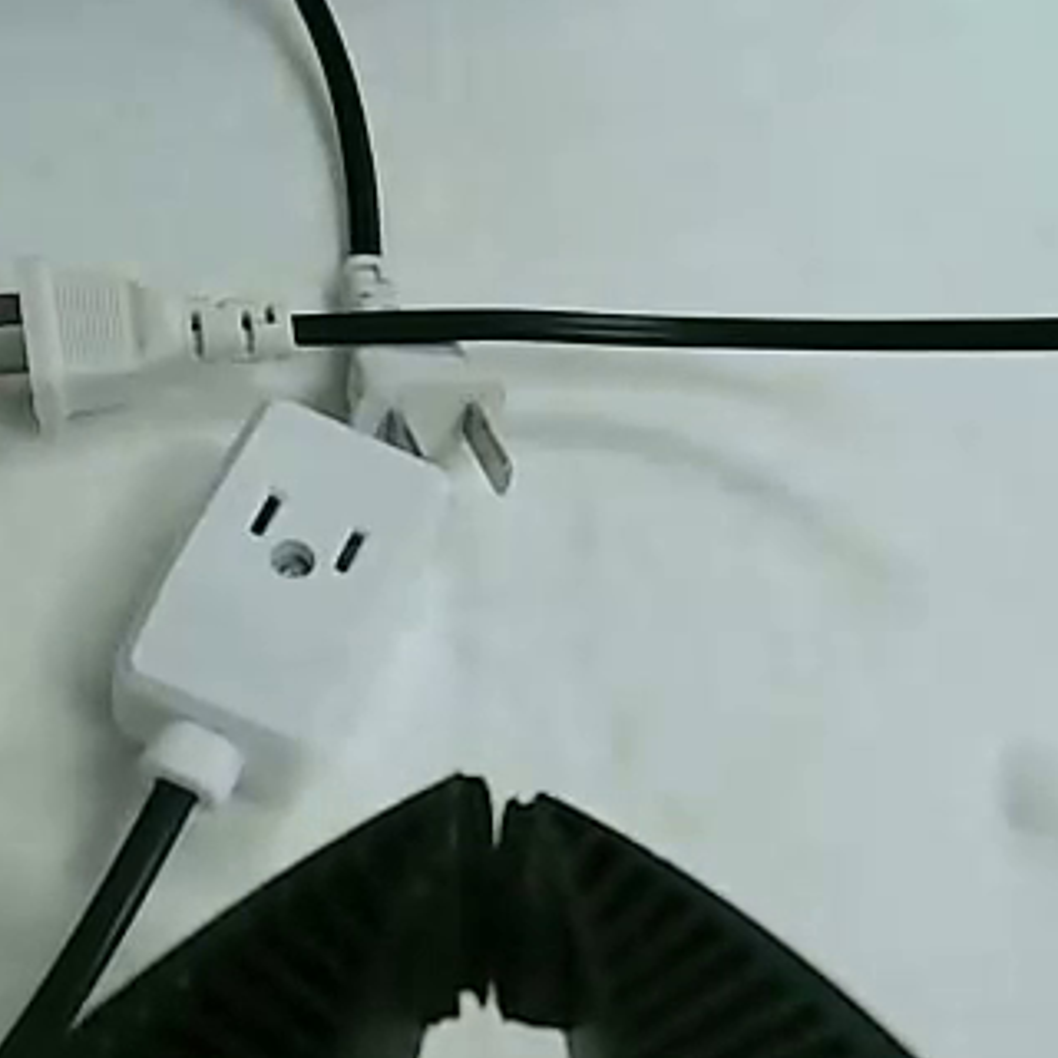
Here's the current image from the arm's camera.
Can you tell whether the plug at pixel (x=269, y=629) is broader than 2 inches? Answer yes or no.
No
